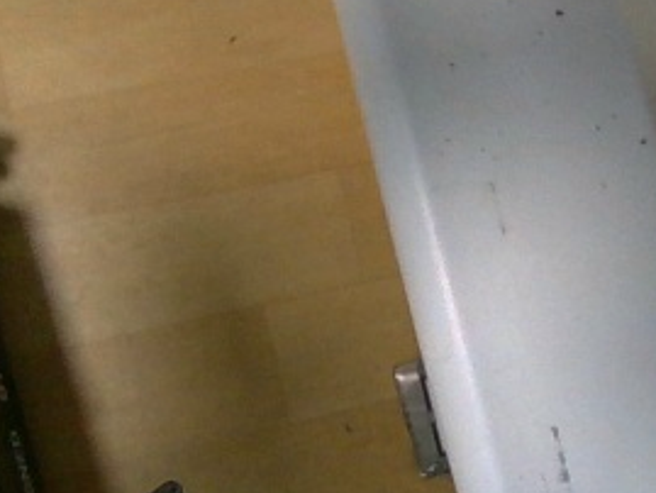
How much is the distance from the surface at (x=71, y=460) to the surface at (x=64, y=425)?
~3.4 centimetres.
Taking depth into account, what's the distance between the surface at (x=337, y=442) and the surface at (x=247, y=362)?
~12.2 centimetres.
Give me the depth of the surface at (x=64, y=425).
~99.6 centimetres.
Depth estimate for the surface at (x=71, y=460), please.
~99.0 centimetres.
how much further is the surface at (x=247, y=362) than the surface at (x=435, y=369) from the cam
~75.9 centimetres.
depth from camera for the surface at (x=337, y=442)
~99.1 centimetres.
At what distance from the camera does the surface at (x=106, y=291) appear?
~102.0 centimetres.
